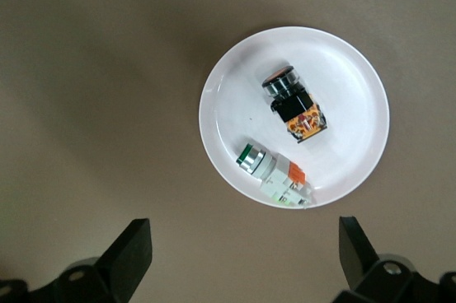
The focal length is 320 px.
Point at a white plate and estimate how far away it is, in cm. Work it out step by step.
Pixel: (340, 156)
Opposite edges: (199, 117), (388, 117)
Span in pixels = 388 - 199 = 189 px
Actual span ≈ 18.5 cm
Distance = focal length · actual span / span in pixels = 320 · 18.5 / 189 = 31.3 cm
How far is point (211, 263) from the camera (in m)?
0.383
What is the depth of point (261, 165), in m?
0.315
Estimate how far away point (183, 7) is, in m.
0.314
